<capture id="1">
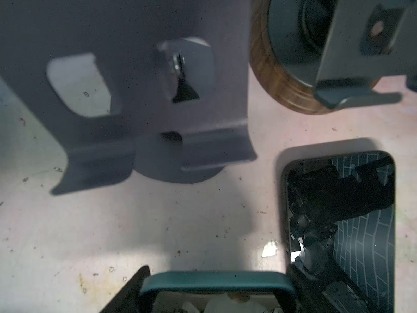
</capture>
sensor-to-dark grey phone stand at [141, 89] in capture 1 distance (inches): 1.9
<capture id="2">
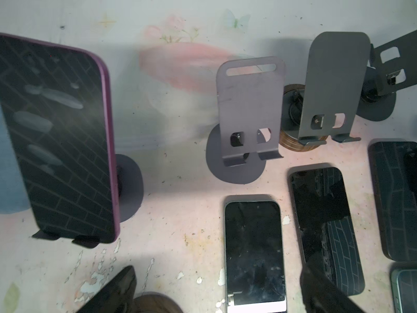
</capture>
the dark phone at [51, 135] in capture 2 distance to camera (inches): 5.1
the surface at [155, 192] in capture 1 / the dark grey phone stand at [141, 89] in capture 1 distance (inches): 3.2
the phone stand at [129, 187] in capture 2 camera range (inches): 8.9
